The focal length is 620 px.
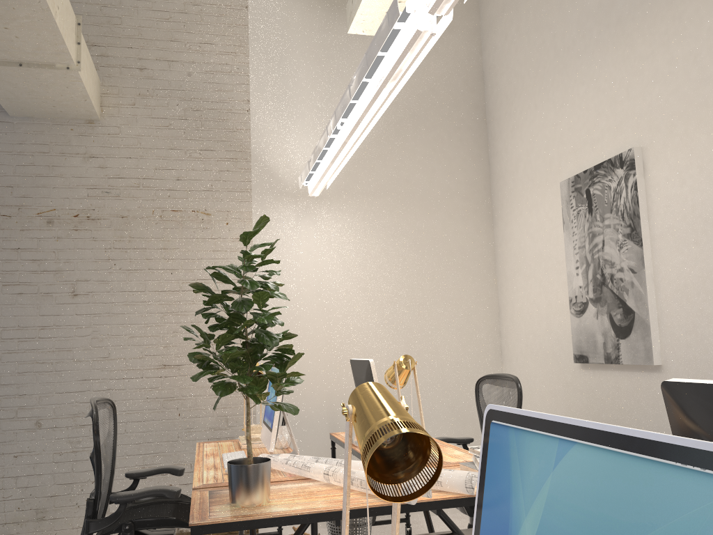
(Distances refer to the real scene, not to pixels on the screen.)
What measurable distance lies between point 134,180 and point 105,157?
10.3 inches

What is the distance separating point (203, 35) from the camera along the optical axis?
4.73 m

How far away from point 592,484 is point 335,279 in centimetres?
415

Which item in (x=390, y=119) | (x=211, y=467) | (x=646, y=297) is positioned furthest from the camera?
(x=390, y=119)

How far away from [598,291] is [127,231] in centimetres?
320

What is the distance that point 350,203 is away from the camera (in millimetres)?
4853

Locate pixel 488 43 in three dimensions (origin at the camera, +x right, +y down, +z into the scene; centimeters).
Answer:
(111, -196, 518)

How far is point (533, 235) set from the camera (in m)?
4.51

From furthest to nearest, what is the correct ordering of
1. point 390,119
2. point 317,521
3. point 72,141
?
point 390,119 → point 72,141 → point 317,521

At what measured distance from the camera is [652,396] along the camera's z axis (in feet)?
10.9

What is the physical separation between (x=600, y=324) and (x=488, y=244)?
1.56m

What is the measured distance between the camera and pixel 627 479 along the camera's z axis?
574mm

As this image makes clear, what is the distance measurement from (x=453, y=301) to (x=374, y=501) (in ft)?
9.50

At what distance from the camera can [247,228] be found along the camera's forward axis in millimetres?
4637

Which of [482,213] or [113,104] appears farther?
[482,213]

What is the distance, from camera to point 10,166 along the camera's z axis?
4297mm

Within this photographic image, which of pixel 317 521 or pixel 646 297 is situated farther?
pixel 646 297

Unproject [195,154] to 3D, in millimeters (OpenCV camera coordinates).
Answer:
(-1204, -916, 4610)

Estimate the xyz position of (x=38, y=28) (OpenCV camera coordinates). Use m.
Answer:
(-1.65, -1.29, 3.20)

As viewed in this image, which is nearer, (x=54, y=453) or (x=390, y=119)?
(x=54, y=453)

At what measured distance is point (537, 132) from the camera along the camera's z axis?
4.44 m

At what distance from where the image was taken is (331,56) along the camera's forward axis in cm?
496

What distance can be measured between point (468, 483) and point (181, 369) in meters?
2.74
